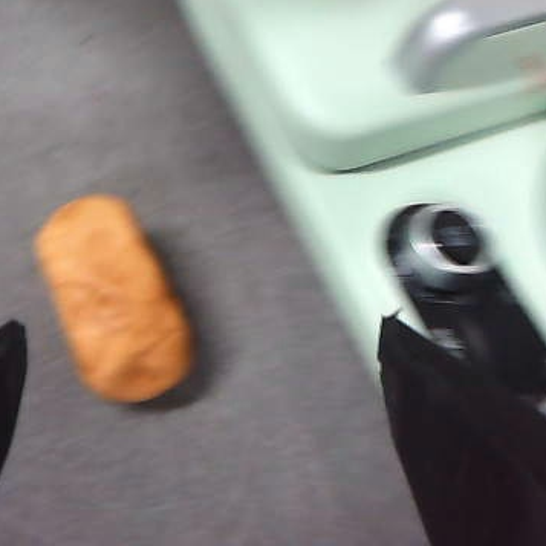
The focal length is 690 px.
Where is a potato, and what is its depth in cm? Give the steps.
Location: (115, 295)
Opposite edges: (80, 198), (152, 399)
Apparent size = sqrt((152 - 80)**2 + (399 - 198)**2) = 214 px
Physical size ~ 9.5 cm
Depth = focal length * physical size / apparent size = 690 * 9.5 / 214 = 30.6 cm
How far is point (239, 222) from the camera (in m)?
0.366
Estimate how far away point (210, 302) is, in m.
0.343
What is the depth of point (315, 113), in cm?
29.9
